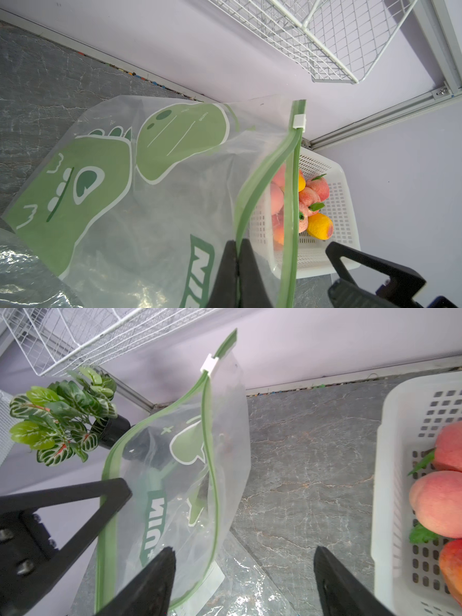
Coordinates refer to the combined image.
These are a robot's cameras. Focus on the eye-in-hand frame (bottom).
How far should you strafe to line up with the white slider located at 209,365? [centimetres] Left by 2.4 cm
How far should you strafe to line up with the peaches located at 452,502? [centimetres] Right by 21.8 cm
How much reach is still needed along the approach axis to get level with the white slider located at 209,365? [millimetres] 76 mm
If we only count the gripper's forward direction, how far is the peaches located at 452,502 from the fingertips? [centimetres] 8.9 cm
